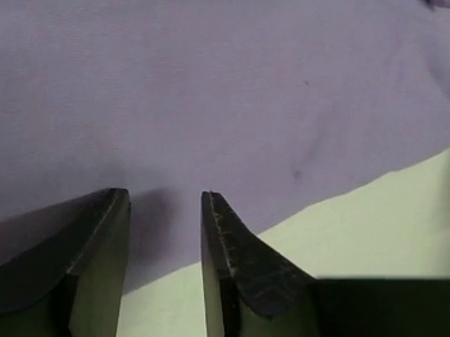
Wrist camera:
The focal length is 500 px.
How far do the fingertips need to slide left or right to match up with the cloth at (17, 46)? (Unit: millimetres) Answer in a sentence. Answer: Seen from the wrist camera, the cloth at (17, 46) is offset from the fingertips by 35 millimetres left.
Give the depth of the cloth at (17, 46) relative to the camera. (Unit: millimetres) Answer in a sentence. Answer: The cloth at (17, 46) lies at roughly 121 millimetres from the camera.
